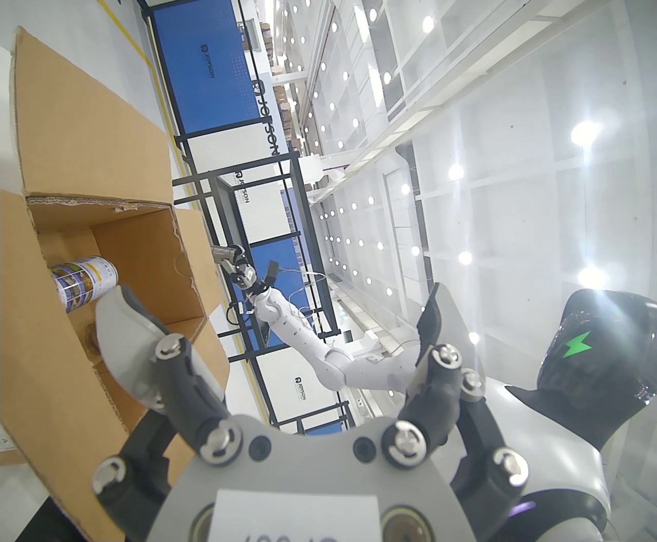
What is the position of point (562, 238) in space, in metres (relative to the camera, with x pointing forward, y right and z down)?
(3.267, 3.517, -0.528)

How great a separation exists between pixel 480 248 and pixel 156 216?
200.31 inches

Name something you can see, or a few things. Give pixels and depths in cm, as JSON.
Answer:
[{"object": "can", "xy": [85, 282], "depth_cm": 31.5}]

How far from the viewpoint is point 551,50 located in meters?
2.690

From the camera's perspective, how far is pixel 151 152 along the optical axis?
1.178 feet

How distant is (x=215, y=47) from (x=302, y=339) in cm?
340.3

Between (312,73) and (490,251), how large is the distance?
5.794 m

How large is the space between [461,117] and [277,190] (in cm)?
359.6

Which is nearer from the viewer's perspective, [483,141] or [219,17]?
[219,17]

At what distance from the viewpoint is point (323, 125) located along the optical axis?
6.685 meters

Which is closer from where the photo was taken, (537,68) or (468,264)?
(537,68)

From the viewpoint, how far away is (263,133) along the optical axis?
2.832 m

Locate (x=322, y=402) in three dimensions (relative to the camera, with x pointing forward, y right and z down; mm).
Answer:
(3408, 120, 1770)

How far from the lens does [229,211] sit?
1.124 m

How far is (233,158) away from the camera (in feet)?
9.328

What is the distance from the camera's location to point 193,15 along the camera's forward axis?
244.3 cm

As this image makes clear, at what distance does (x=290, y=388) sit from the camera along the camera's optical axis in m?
3.350

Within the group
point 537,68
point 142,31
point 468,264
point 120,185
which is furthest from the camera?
point 468,264
